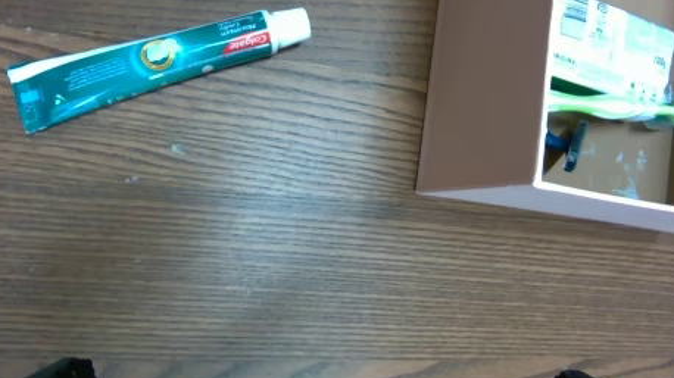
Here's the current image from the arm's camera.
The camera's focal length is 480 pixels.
depth to the point at (620, 203) (inches) = 7.7
depth to the point at (306, 9) (inches) = 10.6
depth to the point at (451, 83) (inches) = 10.2
depth to the point at (626, 286) (inches) = 12.7
depth to the point at (334, 291) (inches) = 10.5
depth to the point at (461, 118) (inches) = 9.5
